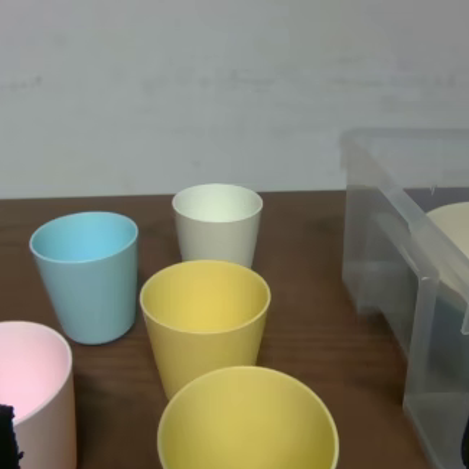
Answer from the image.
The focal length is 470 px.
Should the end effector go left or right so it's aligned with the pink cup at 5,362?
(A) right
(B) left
B
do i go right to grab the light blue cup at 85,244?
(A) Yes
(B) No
B
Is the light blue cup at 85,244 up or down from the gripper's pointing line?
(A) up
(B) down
B
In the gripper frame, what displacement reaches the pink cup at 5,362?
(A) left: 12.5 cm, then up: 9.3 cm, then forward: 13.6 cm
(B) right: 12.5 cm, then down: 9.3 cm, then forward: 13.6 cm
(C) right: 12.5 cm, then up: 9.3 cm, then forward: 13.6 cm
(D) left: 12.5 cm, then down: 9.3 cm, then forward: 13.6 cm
D
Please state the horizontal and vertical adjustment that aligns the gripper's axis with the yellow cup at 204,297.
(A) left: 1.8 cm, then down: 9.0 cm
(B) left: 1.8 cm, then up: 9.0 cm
A
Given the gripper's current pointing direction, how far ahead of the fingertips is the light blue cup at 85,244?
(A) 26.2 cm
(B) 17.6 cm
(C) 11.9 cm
A
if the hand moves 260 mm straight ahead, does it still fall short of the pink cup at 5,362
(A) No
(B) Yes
A
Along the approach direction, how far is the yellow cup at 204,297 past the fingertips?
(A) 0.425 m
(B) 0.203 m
B
